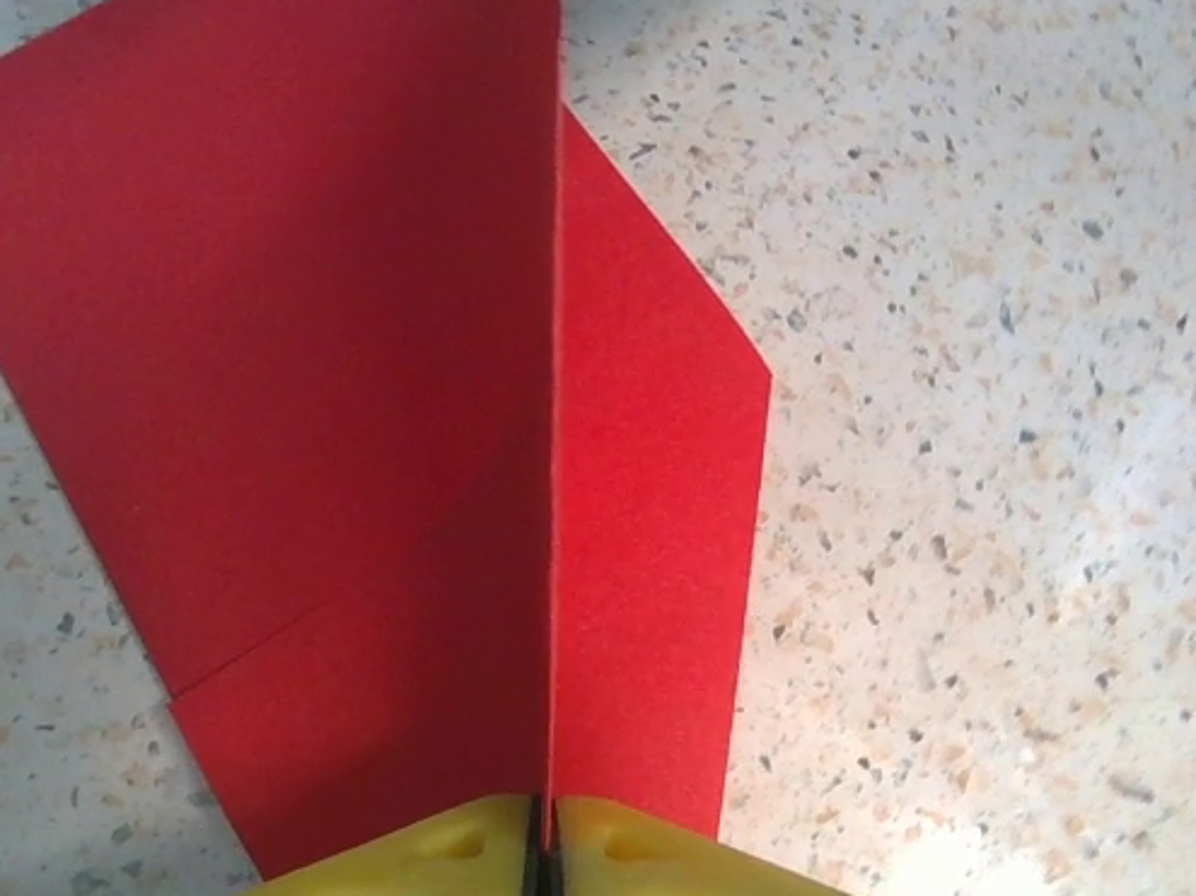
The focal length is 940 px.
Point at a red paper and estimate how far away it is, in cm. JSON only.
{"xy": [237, 216], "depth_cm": 13.6}
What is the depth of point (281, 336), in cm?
13.0
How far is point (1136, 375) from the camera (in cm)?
15.3
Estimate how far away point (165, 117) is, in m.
0.141
